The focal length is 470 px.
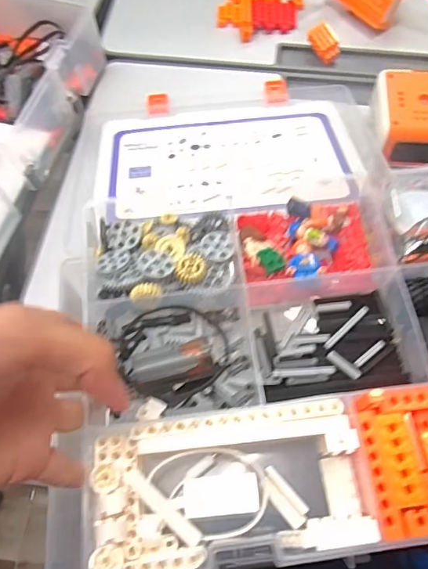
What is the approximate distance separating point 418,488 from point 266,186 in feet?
0.971

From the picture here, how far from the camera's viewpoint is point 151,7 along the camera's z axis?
63.1 centimetres

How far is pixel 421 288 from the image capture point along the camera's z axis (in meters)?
0.298

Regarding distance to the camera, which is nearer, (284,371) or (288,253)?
(284,371)

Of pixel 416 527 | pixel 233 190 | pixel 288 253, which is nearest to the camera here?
pixel 416 527

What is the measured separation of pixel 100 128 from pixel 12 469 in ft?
1.399

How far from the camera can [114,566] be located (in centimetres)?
23.1

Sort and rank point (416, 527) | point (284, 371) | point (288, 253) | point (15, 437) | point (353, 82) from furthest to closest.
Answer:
point (353, 82) → point (288, 253) → point (284, 371) → point (416, 527) → point (15, 437)

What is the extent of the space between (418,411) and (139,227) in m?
0.213

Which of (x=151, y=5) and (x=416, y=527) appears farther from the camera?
(x=151, y=5)

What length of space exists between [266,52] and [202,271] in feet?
1.321

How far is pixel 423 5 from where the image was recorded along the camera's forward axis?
0.585 m

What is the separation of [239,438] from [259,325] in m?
0.084

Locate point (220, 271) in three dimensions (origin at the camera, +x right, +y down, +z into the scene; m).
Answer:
(0.005, -0.008, 0.318)

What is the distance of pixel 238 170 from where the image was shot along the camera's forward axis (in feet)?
1.541

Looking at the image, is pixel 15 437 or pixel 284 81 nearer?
pixel 15 437

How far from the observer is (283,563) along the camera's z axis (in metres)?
0.227

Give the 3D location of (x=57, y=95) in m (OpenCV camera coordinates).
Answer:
(-0.164, -0.199, 0.504)

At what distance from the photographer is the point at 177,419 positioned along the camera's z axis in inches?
10.35

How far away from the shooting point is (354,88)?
545 mm

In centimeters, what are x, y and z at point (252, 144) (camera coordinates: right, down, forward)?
(4.1, -14.6, 49.5)

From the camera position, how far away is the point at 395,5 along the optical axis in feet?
1.866

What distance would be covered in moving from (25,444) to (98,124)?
0.423 m
